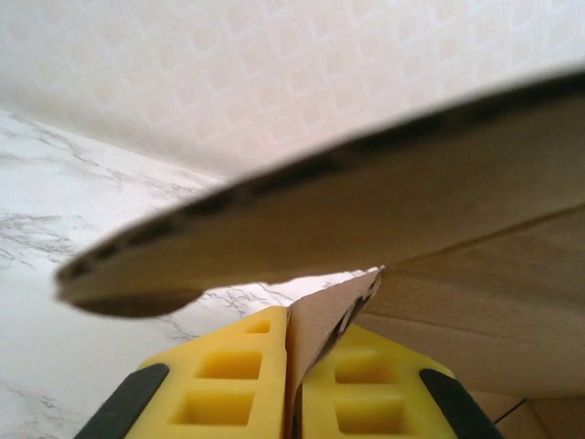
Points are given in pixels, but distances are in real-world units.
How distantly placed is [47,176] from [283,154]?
28.6 centimetres

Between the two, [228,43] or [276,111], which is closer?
[228,43]

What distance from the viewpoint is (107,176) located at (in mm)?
389

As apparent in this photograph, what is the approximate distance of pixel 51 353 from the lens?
0.21 metres

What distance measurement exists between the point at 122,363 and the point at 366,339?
0.20 m

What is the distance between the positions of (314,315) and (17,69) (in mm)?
522

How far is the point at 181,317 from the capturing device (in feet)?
0.89

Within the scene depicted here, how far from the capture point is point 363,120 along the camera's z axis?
1.621 feet

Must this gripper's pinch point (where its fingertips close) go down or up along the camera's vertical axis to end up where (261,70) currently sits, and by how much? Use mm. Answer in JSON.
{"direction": "up", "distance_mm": 214}

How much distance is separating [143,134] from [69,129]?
87mm

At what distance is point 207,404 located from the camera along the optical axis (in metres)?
0.06

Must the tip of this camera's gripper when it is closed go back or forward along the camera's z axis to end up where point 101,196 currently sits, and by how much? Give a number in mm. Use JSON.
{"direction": "forward", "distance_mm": 261}

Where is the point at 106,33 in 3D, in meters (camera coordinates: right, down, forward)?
(-0.214, -0.214, 0.411)

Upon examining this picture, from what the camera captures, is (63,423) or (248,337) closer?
(248,337)

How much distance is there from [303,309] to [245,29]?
1.383ft

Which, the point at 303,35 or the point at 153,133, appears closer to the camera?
the point at 303,35

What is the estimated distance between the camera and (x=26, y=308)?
0.23 m

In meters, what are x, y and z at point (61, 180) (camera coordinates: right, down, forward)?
(-0.227, -0.037, 0.351)

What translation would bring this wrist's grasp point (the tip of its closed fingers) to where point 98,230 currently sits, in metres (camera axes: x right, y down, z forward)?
(-0.171, -0.018, 0.218)

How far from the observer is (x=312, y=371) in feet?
0.20

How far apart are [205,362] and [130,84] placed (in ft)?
1.51

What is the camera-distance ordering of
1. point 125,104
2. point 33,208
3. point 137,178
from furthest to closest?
point 125,104 > point 137,178 > point 33,208

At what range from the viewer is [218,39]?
1.391 ft

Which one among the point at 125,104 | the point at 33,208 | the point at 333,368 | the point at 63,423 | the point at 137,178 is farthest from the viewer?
the point at 125,104

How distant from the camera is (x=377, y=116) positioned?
0.49 m

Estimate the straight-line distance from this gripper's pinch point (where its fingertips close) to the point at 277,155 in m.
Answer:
0.43

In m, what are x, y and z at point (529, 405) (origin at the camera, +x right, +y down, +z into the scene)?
(0.175, 0.137, 0.259)
